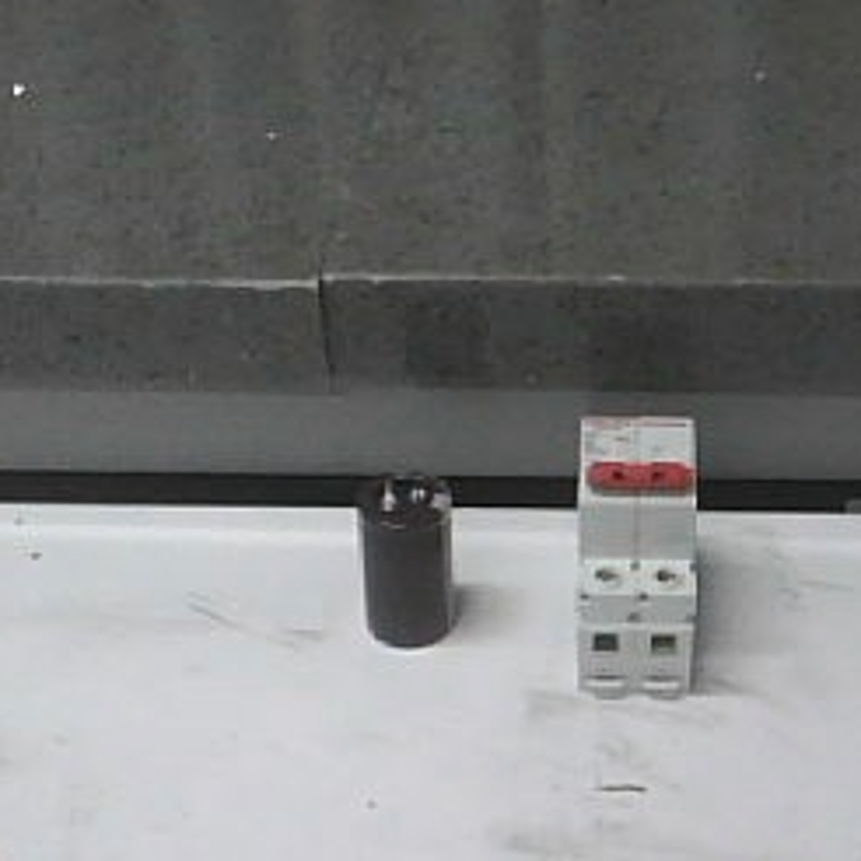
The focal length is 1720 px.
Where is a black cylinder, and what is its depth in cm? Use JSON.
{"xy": [407, 505], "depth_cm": 52.9}
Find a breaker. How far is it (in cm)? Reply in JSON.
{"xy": [642, 477], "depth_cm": 50.5}
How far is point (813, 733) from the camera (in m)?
0.516
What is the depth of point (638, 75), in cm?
67.3
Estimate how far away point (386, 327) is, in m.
0.564
